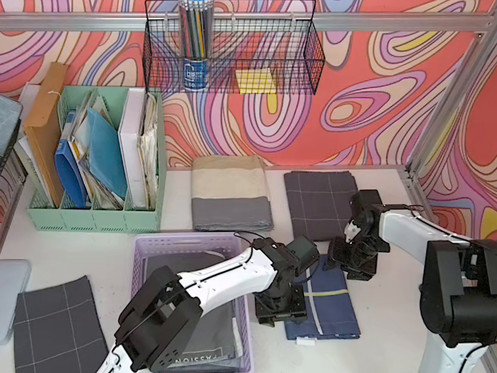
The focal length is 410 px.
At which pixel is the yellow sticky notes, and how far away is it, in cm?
(263, 79), 92.9 cm
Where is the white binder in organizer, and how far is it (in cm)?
(131, 126), 94.9 cm
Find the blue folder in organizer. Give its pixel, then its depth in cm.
(67, 165), 97.0 cm
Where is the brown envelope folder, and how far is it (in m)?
(45, 123), 0.845 m
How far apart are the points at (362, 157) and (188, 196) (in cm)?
54.7
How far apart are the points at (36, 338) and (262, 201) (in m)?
0.656
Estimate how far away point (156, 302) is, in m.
0.581
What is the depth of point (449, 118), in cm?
109.0
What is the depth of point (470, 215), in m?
1.015
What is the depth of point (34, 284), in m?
0.992
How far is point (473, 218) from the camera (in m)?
1.006
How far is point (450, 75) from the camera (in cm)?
104.1
